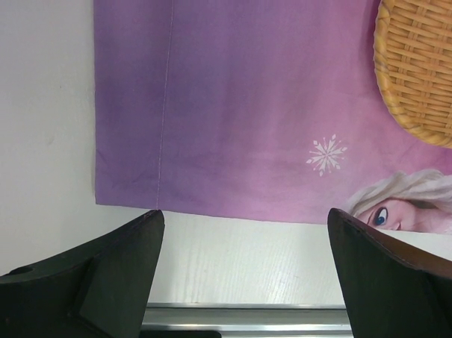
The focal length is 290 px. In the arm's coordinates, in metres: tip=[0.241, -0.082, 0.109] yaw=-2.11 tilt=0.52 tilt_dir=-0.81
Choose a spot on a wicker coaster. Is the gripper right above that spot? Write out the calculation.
Wicker coaster: at (426, 45)
Spot straight below the gripper: (228, 161)
Error right in the image ≈ 0.146 m
Error up in the image ≈ 0.085 m
Image right, in the arm's axes = (cos(yaw), sin(yaw)) = (cos(-2.11), sin(-2.11)) = (-0.513, -0.858)
Image up, in the arm's axes = (-sin(yaw), cos(yaw)) = (0.858, -0.513)
Move = error right * image right + error up * image up = 0.146 * (-0.513, -0.858) + 0.085 * (0.858, -0.513) = (-0.002, -0.169) m
Goal = tip + move = (0.241, -0.082) + (-0.002, -0.169) = (0.239, -0.251) m
Length of the move = sqrt((-0.002)^2 + (-0.169)^2) = 0.169 m
Lined up (within 0.02 m)? 0.169 >= 0.02, so no
